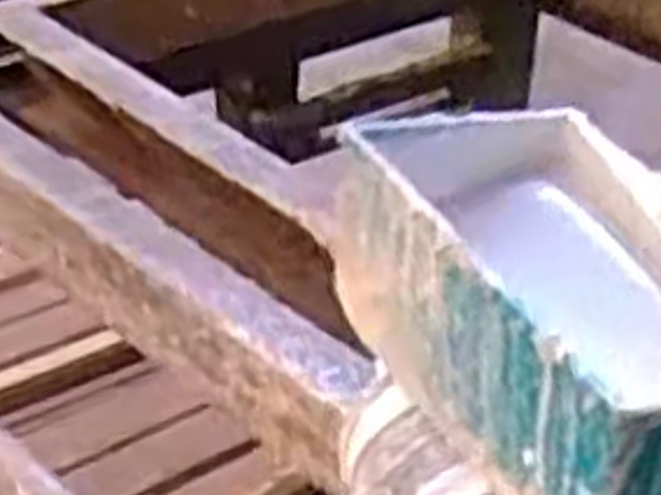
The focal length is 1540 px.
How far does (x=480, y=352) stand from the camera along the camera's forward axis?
18.87 inches

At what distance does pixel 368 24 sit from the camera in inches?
63.81

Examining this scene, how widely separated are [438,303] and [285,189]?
37.0cm

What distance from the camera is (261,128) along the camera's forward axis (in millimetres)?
1627

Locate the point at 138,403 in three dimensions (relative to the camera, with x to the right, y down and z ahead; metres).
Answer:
(-0.256, 0.209, 2.057)

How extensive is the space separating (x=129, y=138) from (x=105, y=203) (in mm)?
111

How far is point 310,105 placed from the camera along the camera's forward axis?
163.1 cm

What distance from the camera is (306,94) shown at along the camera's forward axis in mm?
1623

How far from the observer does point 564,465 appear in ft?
1.459

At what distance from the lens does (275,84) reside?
5.223 ft

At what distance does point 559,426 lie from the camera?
0.442 metres

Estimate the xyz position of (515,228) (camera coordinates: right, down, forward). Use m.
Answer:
(0.069, -0.007, 0.569)

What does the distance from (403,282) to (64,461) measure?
61.84 inches

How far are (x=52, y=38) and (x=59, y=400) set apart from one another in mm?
1068

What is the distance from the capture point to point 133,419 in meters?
2.041

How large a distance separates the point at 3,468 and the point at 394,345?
28.5cm

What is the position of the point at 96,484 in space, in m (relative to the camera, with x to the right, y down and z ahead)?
(-0.296, 0.300, 1.942)
